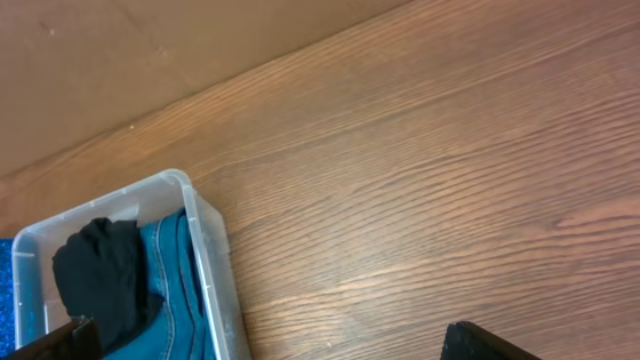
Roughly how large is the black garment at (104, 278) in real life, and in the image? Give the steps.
True size ~ 16.4 cm
Edges: (86, 225), (126, 343)
Size in pixels = sqrt((126 - 86)**2 + (343 - 225)**2) = 125 px
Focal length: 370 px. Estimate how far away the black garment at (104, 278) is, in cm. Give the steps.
Distance = focal length * true size / size in pixels = 370 * 16.4 / 125 = 48.5 cm
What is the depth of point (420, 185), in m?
0.494
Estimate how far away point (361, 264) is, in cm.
49.1
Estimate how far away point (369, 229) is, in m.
0.500
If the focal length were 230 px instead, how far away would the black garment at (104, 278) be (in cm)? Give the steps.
Distance = focal length * true size / size in pixels = 230 * 16.4 / 125 = 30.2 cm
